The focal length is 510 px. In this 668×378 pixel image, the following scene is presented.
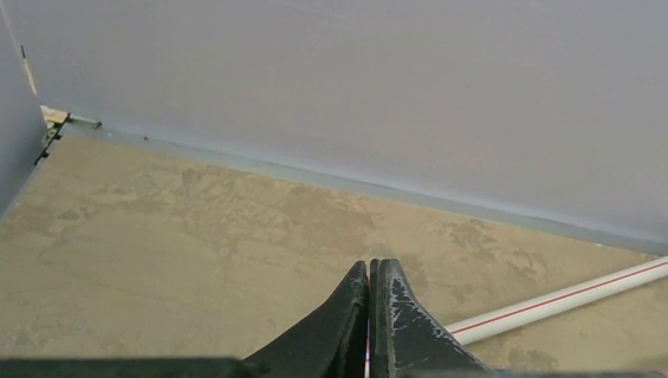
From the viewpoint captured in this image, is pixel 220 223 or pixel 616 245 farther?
pixel 616 245

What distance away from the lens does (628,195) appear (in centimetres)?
61.1

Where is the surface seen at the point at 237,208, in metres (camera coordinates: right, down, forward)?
(-0.108, 0.022, 0.600)

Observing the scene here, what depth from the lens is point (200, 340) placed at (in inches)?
19.78

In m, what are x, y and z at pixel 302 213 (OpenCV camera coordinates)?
(-0.036, 0.028, 0.611)

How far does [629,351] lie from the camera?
1.830 feet

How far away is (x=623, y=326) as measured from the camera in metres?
0.576

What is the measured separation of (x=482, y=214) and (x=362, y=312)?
58.1 cm

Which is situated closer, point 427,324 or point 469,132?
point 427,324

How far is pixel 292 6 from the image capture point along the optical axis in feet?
1.576

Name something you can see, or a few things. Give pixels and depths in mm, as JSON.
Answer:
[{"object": "counter", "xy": [157, 227], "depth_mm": 570}]

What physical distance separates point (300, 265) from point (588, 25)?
14.92 inches

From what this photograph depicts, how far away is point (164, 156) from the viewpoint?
0.631 m

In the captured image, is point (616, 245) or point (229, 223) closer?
point (229, 223)

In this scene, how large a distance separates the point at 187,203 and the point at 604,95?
0.469 metres

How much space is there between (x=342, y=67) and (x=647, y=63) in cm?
30.5

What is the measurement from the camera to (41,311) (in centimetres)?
49.9

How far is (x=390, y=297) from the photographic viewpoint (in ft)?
0.360
